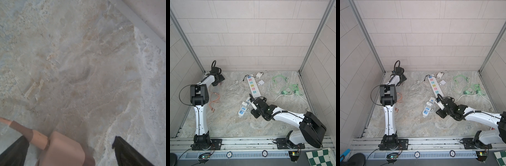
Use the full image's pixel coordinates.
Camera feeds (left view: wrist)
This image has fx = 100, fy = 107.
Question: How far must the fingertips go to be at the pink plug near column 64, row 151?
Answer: about 10 mm

